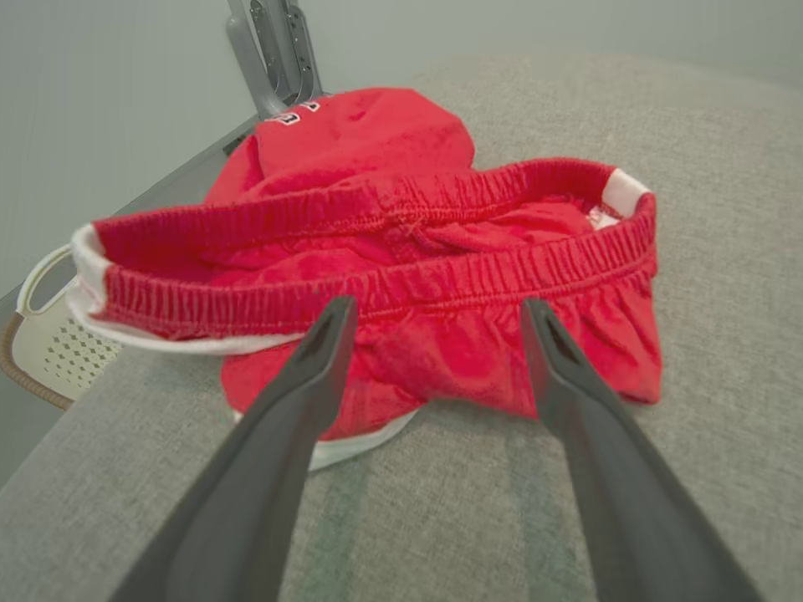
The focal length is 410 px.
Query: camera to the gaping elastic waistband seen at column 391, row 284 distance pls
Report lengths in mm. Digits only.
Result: 130
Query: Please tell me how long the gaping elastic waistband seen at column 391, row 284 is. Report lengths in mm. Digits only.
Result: 185
